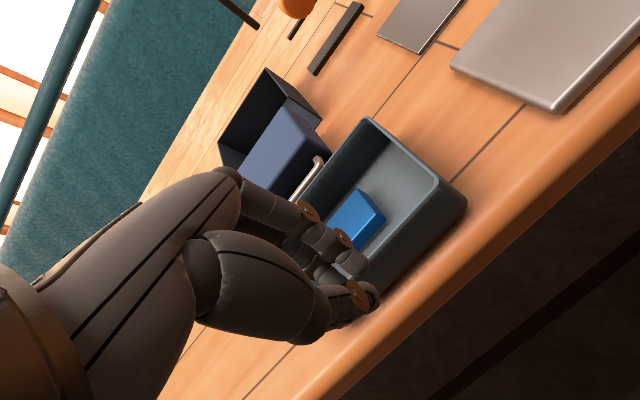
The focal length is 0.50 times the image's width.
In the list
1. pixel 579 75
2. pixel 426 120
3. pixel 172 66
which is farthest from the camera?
pixel 172 66

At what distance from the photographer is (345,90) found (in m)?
0.44

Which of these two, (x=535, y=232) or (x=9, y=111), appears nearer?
(x=535, y=232)

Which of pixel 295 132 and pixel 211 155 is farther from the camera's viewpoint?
pixel 211 155

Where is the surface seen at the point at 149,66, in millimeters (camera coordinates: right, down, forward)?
(-833, -653, 1614)

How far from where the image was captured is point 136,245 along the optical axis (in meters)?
0.07

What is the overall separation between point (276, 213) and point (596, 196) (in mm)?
1008

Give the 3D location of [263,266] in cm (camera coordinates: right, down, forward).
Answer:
(-1.4, 1.7, 8.3)

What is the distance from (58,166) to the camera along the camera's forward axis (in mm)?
1736

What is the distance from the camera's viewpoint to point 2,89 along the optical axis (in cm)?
205.3

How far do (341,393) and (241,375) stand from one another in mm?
137

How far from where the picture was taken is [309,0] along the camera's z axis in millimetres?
383

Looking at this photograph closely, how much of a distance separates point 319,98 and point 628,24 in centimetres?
34.1

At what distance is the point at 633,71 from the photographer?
0.21 meters

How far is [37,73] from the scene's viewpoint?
1.93 metres

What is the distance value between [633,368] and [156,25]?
2.01 metres

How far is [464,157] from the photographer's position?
10.96 inches

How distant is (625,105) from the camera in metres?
0.21

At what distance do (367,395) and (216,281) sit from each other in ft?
4.02

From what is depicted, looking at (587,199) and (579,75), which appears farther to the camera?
(587,199)

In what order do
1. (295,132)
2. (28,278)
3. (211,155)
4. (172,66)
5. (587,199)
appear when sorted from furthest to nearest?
(28,278) → (172,66) → (587,199) → (211,155) → (295,132)

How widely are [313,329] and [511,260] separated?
1.00 m

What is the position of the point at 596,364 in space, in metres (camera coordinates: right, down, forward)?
(0.614, 0.365, 0.734)
